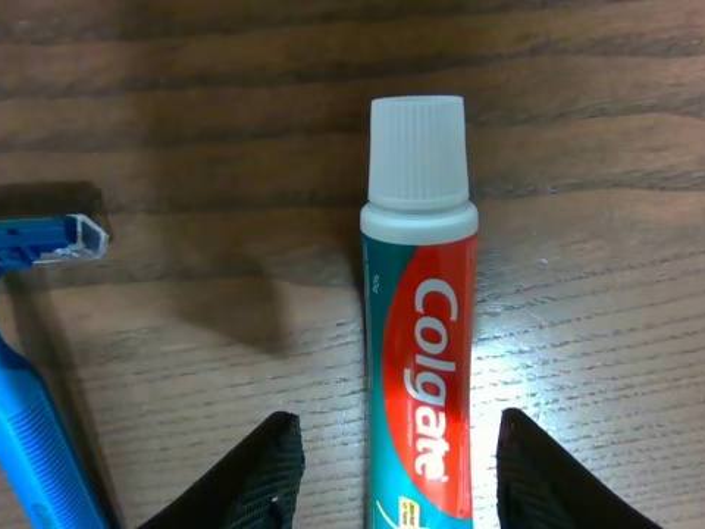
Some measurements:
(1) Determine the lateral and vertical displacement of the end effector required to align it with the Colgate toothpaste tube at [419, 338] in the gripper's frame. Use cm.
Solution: Right by 0.7 cm and up by 2.2 cm
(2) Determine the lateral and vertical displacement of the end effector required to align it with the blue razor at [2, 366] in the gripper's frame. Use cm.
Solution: Left by 7.3 cm and up by 1.5 cm
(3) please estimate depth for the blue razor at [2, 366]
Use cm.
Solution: 9.1 cm
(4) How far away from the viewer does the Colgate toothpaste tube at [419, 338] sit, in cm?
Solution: 8.7 cm
